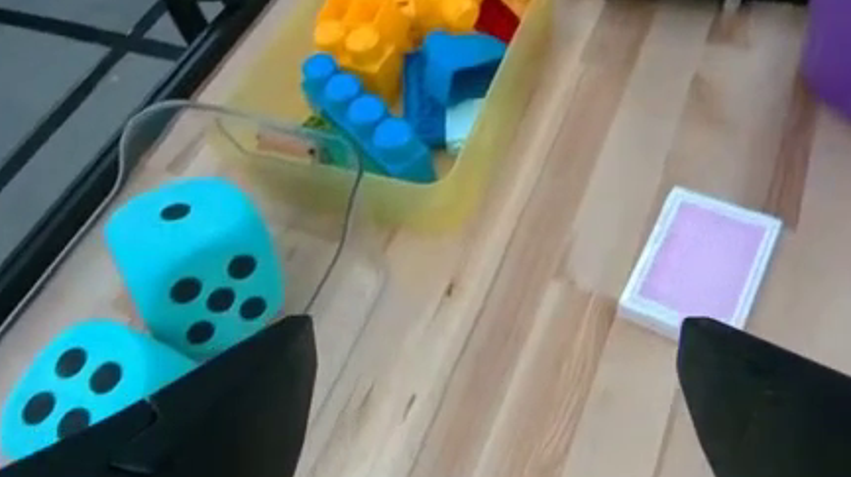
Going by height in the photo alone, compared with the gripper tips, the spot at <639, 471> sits lower.
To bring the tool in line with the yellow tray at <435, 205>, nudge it left.
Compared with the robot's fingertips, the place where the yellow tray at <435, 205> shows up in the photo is higher.
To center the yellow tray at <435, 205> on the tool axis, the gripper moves 18 mm to the left and 62 mm down.
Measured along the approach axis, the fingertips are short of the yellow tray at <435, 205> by 288 mm.
